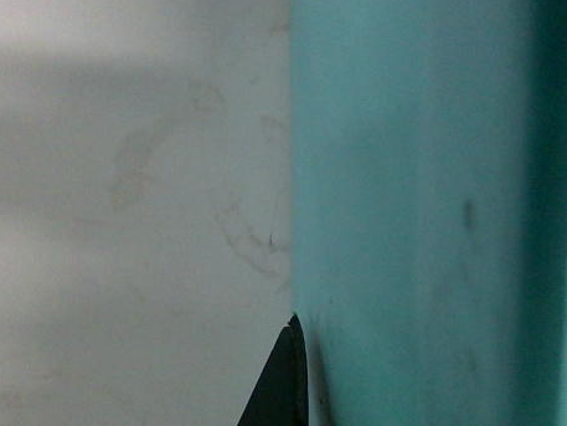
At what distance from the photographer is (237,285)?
0.119m

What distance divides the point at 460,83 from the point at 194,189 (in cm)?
6.7

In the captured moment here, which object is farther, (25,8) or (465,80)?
(25,8)

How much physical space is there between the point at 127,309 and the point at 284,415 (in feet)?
0.190

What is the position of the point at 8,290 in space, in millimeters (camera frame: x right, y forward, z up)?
(-63, 112, -18)

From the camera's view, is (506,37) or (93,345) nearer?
(506,37)

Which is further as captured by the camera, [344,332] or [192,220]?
[192,220]

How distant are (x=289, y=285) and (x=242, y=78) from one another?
0.049 meters

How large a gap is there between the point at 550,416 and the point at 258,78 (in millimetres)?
109

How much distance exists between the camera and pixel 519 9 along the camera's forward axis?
0.067m

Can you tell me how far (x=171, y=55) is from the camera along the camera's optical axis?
112mm

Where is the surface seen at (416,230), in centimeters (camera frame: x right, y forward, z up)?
(1.7, 6.6, -0.2)

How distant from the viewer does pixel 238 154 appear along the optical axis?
0.381 feet

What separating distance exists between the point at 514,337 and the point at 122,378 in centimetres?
8.8

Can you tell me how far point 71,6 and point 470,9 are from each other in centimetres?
8.3

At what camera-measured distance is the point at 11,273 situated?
11.2cm

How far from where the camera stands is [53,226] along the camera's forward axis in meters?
0.112

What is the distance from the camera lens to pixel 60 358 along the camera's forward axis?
11.6cm

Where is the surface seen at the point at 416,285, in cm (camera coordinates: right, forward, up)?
(1.8, 6.7, -1.0)

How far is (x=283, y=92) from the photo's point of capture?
0.380 ft

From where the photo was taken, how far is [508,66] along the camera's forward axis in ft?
0.216
